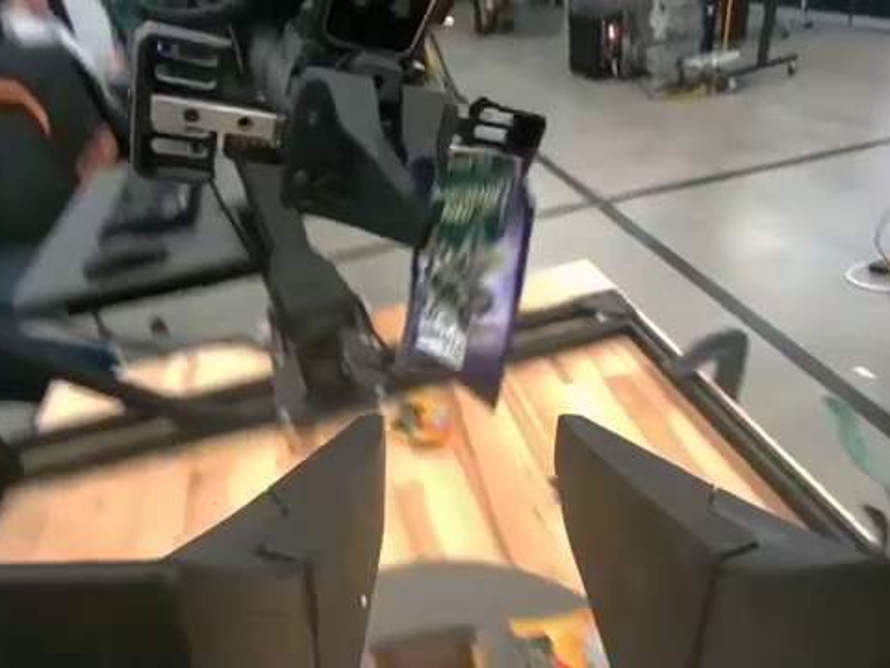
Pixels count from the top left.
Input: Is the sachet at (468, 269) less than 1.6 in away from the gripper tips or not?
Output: No.
